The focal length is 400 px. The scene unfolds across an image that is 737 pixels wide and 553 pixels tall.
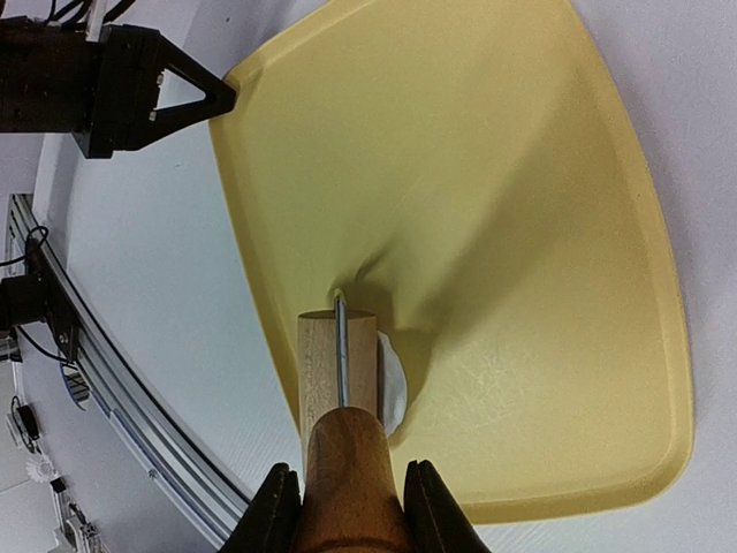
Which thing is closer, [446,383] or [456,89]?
[456,89]

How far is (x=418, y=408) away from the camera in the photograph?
200 mm

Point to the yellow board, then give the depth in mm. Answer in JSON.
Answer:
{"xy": [484, 230], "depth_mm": 172}

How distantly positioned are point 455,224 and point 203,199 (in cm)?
17.2

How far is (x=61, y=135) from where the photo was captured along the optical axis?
14.77 inches

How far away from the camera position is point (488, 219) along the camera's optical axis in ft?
0.56

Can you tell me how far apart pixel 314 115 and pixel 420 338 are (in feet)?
0.42

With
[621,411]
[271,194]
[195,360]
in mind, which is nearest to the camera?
[621,411]

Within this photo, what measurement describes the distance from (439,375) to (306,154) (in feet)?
0.44

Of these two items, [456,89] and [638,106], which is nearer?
[638,106]

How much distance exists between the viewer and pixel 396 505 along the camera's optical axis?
7.7 centimetres

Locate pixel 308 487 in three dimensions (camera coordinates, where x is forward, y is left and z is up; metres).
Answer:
(0.079, 0.012, -0.047)

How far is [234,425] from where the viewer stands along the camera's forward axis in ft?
0.91

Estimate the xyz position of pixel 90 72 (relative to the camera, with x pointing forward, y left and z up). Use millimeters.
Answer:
(147, 134, 102)

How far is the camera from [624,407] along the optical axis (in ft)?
0.49

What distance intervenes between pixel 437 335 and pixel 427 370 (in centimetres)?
1.9

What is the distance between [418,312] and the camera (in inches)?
7.57

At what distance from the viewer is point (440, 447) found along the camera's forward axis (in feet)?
0.65

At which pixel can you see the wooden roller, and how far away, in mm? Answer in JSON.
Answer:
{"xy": [331, 363], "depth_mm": 167}
